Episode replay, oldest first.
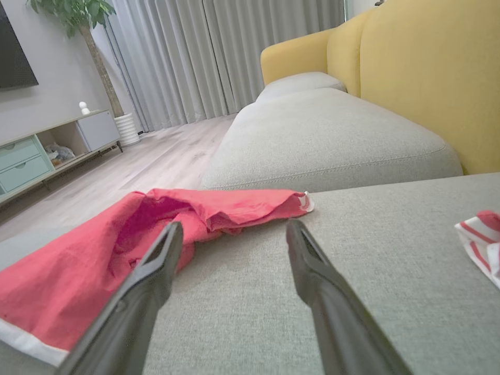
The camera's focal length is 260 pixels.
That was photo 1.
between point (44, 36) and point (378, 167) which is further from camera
point (44, 36)

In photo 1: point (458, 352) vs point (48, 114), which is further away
point (48, 114)

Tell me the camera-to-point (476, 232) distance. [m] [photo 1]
~0.198 metres

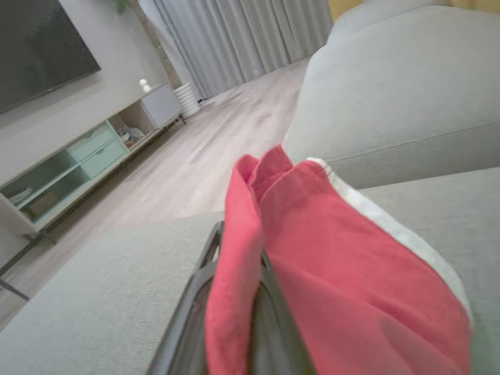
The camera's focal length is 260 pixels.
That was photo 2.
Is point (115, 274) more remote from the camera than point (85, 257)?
no

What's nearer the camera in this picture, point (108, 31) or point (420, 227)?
point (420, 227)

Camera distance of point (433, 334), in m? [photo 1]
~0.155 metres

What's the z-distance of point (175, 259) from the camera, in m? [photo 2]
~0.310 metres

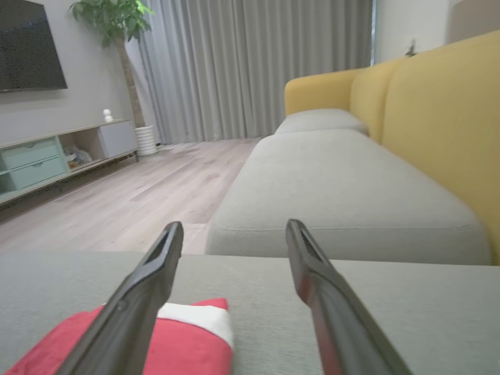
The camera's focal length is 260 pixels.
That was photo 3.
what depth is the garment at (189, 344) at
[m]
~0.184 metres

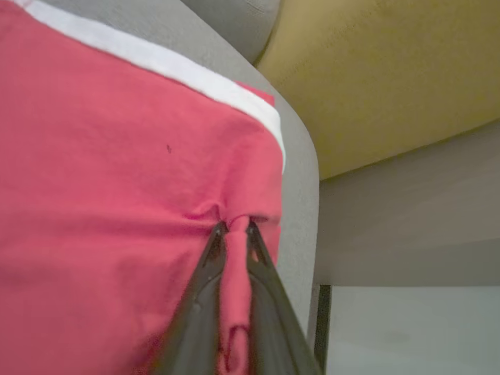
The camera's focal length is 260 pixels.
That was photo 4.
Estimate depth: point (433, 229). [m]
~0.426 metres

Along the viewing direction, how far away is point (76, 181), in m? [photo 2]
~1.927 metres

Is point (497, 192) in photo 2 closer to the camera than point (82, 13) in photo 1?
yes

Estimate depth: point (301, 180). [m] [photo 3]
~0.696 metres

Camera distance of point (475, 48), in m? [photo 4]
~0.342 metres

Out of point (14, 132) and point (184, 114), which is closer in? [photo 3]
point (14, 132)

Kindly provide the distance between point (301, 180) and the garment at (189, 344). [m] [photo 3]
~0.561 metres

